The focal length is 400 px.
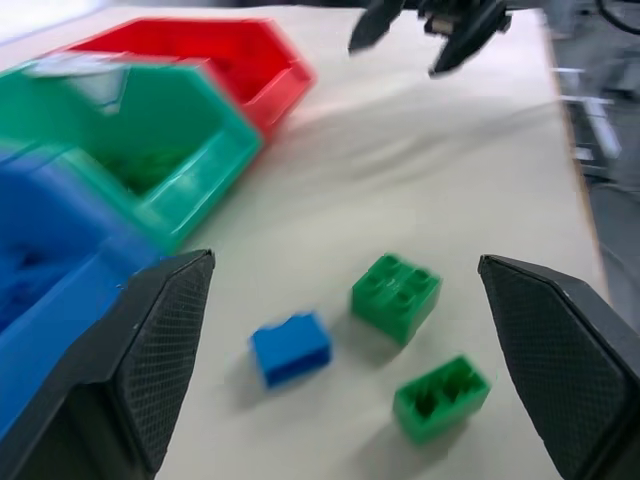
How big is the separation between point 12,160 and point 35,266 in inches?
2.11

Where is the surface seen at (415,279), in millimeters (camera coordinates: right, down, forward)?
(44, 18, 182)

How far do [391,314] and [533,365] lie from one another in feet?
0.320

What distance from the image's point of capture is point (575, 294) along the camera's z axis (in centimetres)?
7.1

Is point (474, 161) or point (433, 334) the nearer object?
point (433, 334)

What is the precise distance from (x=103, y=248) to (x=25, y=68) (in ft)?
0.597

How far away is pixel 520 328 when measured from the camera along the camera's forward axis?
0.273ft

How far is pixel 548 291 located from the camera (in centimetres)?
7.4

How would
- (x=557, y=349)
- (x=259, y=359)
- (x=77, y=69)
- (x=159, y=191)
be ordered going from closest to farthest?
(x=557, y=349)
(x=259, y=359)
(x=159, y=191)
(x=77, y=69)

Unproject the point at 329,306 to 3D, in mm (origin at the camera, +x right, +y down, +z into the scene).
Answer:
(5, 33, 203)

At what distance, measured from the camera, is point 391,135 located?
0.331 m

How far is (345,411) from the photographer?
161 mm

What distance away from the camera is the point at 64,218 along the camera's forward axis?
17.2cm

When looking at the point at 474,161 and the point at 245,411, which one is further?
the point at 474,161

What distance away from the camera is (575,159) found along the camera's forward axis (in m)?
0.285

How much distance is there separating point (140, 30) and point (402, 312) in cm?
36.6

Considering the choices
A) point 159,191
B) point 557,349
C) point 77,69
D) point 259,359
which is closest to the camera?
point 557,349

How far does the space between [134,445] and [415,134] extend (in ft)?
1.029

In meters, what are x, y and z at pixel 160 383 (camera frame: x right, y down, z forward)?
(-0.028, 0.025, 0.068)

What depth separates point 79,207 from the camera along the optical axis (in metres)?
0.169

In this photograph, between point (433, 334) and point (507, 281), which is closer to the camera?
point (507, 281)

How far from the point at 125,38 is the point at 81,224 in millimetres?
283

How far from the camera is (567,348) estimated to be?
0.223 ft
